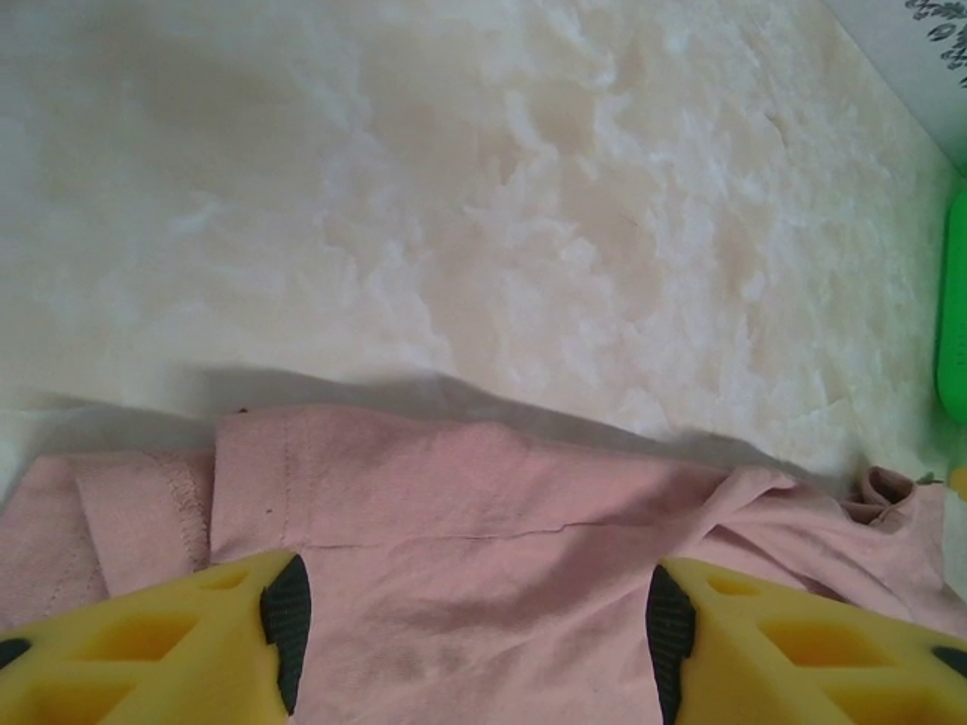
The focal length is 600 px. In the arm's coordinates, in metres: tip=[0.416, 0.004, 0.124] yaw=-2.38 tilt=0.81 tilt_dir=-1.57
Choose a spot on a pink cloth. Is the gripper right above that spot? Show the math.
Pink cloth: pixel (484, 514)
Spot straight below the gripper: (297, 516)
Gap right in the picture ≈ 0.064 m
Gap up in the picture ≈ -0.004 m
Picture right, in the arm's axes = (cos(yaw), sin(yaw)) = (cos(-2.38), sin(-2.38)) = (-0.724, -0.690)
Picture up, in the arm's axes = (-sin(yaw), cos(yaw)) = (0.690, -0.724)
Move = gap right × picture right + gap up × picture up = 0.064 × (-0.724, -0.690) + (-0.004) × (0.690, -0.724) = (-0.049, -0.041) m
New position = tip + move = (0.416, 0.004) + (-0.049, -0.041) = (0.367, -0.037) m
Distance to move = √((-0.049)² + (-0.041)²) = 0.064 m
Lined up (within 0.02 m)? 0.064 ≥ 0.02, so no
